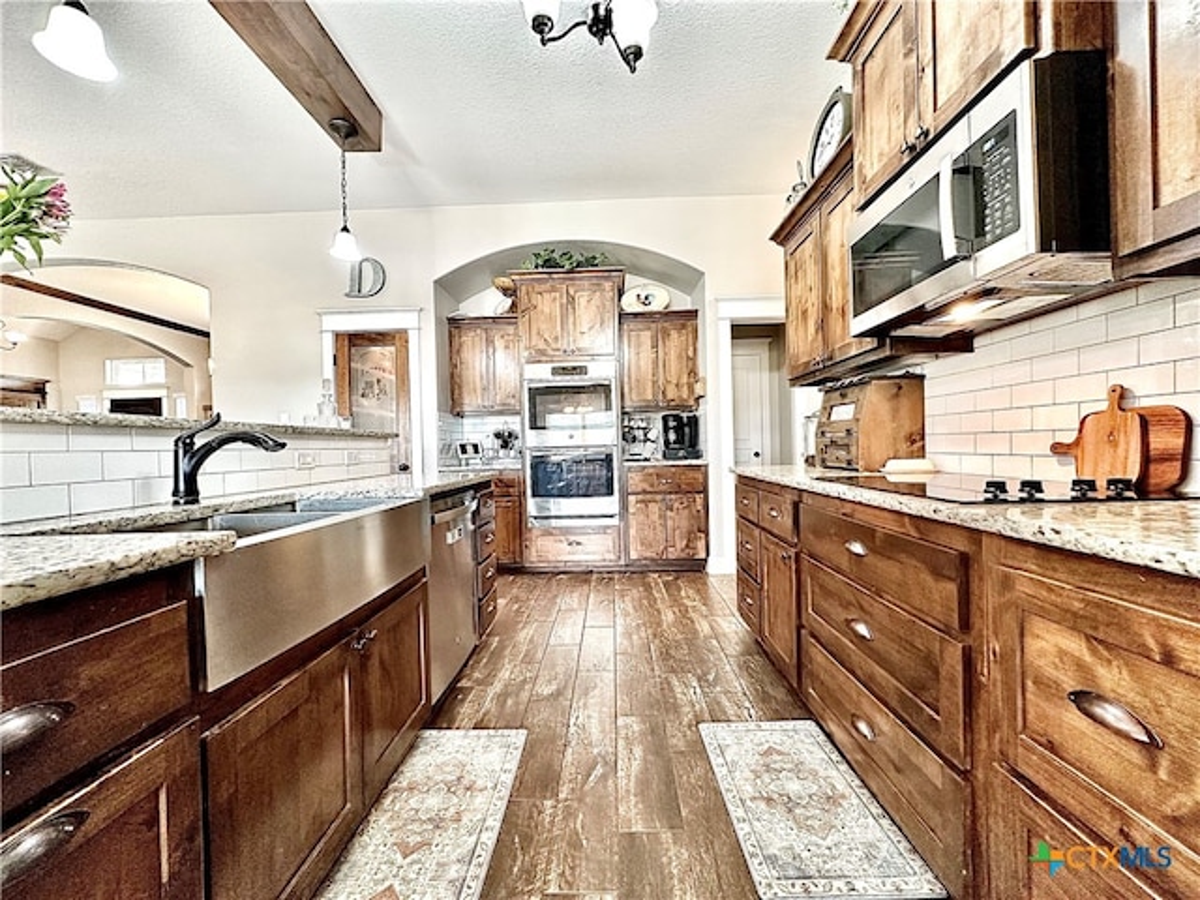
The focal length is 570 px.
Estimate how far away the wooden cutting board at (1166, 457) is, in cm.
124.2
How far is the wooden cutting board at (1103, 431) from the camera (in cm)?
136.0
